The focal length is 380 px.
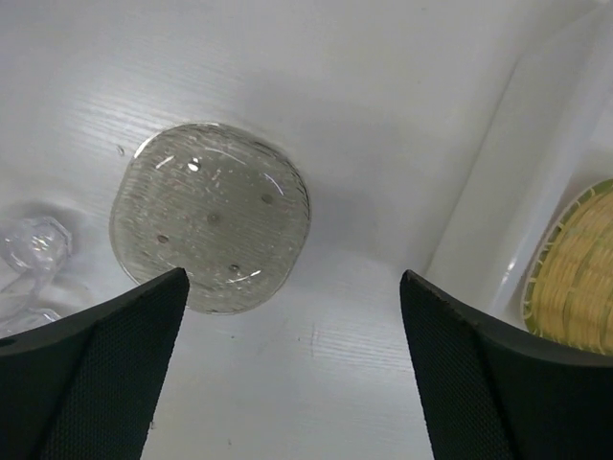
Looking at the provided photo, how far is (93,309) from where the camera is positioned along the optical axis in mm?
100

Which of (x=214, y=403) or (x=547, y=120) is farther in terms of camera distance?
(x=214, y=403)

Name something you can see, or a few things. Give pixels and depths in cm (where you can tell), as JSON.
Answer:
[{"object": "tiny clear cup", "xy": [34, 251]}, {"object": "bin wall", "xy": [517, 192], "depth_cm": 23.1}]

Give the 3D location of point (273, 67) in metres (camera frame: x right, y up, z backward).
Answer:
(-0.025, 0.127, -0.288)

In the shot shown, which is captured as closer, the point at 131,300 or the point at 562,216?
the point at 131,300

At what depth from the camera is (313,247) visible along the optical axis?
1.075 feet

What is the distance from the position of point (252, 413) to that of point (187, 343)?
0.096 meters

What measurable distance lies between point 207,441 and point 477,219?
315 mm

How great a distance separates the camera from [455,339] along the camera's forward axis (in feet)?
0.304

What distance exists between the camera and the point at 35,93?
0.873ft

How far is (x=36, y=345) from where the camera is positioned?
0.074 meters

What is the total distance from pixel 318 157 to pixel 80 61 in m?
0.187

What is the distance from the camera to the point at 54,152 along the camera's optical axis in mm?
277

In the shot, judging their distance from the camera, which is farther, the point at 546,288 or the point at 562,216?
the point at 546,288

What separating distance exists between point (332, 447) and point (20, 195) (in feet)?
1.185

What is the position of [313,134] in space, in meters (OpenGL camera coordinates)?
(0.006, 0.080, -0.305)

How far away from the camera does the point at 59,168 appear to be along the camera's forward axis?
0.280 m

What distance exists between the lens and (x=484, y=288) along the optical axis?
228 mm
